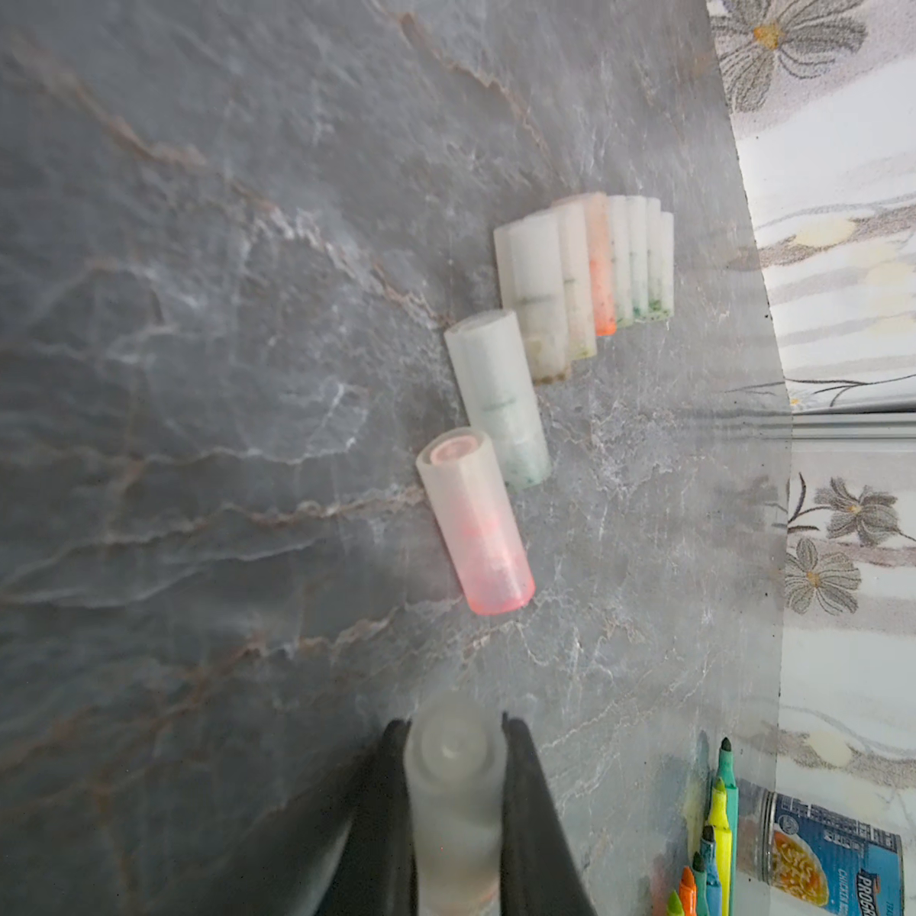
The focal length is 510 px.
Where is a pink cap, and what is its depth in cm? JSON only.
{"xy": [470, 507], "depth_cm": 10.1}
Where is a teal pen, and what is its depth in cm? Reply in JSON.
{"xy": [725, 752], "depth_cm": 32.8}
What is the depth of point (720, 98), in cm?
32.3
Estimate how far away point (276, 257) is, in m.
0.08
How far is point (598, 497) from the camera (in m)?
0.18
